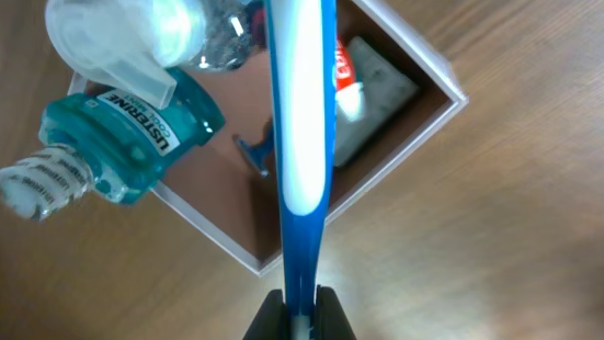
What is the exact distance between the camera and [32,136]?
0.404 meters

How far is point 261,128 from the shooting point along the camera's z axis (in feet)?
1.046

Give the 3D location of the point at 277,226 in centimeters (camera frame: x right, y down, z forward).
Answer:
(-2.2, 5.2, 32.6)

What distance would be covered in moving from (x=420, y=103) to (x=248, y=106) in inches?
5.77

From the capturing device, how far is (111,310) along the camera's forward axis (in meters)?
0.534

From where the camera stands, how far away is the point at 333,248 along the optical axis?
36.4cm

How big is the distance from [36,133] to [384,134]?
1.287ft

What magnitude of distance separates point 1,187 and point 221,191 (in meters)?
0.160

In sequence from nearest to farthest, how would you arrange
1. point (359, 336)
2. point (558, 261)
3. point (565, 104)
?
point (565, 104) → point (558, 261) → point (359, 336)

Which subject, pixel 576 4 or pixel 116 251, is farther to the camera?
pixel 116 251

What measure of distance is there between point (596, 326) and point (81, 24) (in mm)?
448

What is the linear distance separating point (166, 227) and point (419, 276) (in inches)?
11.29

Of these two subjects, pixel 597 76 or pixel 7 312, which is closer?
pixel 597 76

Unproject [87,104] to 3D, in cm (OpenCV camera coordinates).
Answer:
(-13.3, -4.0, 21.6)

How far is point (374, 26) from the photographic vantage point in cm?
25.8

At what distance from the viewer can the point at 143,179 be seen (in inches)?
8.69

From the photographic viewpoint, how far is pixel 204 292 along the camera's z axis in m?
0.452

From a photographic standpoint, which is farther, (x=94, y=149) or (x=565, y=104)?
(x=565, y=104)

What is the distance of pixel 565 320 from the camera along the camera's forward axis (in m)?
0.333

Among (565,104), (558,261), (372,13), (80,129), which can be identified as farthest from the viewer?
(558,261)

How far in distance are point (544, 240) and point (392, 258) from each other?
0.127 m

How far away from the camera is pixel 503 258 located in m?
0.320

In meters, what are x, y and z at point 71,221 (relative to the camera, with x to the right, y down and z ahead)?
(-0.305, 0.068, 0.458)
